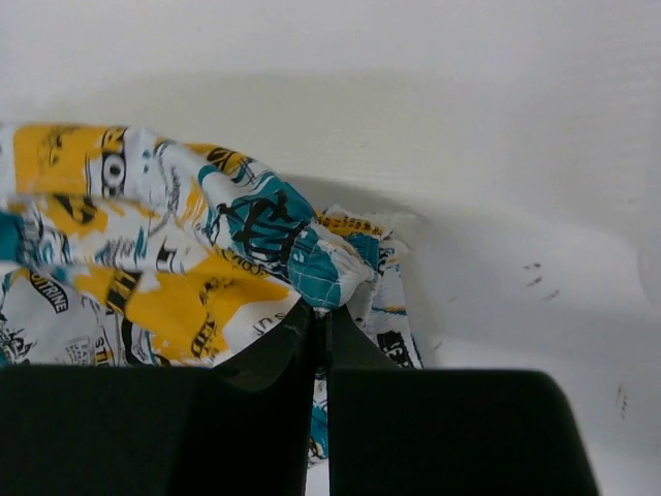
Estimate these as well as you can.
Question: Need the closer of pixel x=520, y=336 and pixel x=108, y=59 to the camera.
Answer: Pixel x=520, y=336.

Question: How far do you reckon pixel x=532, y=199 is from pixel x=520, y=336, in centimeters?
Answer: 10 cm.

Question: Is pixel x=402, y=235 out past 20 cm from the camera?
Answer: Yes.

